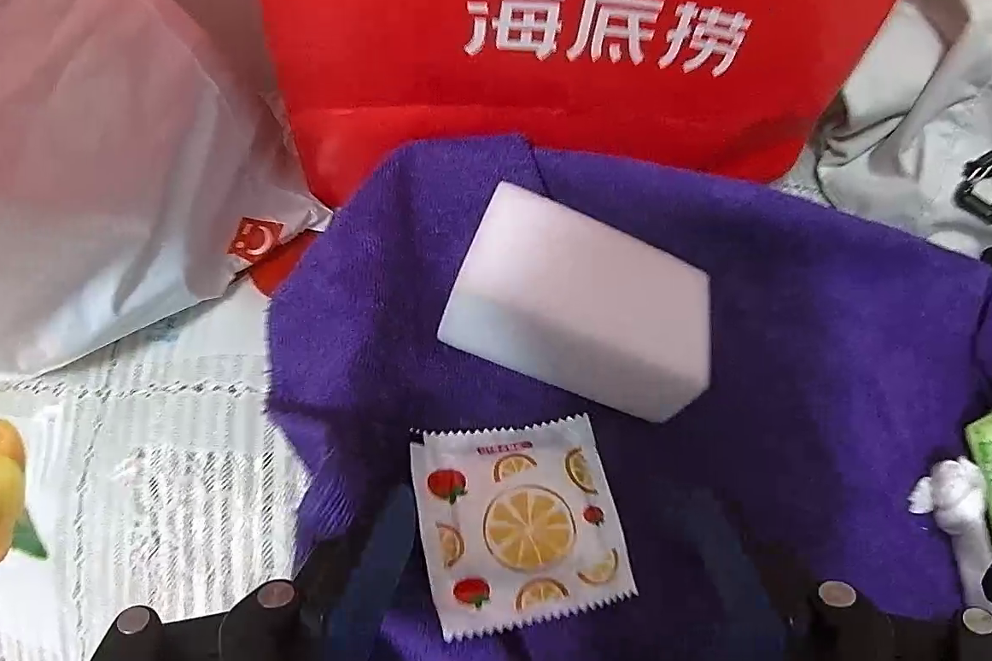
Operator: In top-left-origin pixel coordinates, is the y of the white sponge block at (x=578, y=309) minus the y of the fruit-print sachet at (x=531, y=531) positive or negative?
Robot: negative
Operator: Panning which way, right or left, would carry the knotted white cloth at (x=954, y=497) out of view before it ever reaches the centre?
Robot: left
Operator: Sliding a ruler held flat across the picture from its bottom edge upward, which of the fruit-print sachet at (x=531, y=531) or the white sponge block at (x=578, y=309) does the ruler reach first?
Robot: the fruit-print sachet
